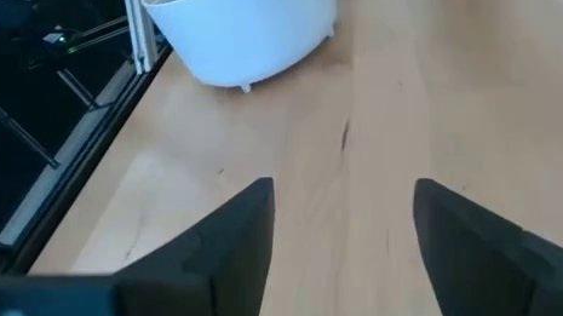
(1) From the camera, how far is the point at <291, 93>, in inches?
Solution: 12.0 in
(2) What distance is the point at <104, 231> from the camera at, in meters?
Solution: 0.284 m
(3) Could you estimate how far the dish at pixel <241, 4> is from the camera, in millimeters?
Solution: 267 mm
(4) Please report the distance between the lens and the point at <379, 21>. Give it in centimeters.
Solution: 32.6 cm
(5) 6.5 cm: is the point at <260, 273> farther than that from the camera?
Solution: yes
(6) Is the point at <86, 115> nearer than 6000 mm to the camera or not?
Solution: yes
